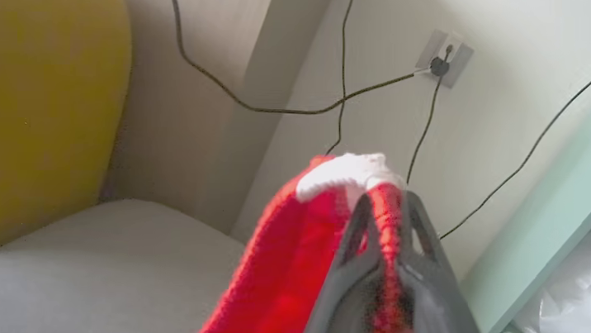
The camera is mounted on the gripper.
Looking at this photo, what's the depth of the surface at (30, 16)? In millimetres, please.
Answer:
~464 mm
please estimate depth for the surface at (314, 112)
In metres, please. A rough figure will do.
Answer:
~0.89 m
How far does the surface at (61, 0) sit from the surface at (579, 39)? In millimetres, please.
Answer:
~859 mm
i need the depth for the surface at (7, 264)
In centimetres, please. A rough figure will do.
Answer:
~52 cm
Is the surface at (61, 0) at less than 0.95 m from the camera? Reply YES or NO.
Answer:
YES
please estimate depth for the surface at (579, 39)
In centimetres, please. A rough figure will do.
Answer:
~71 cm
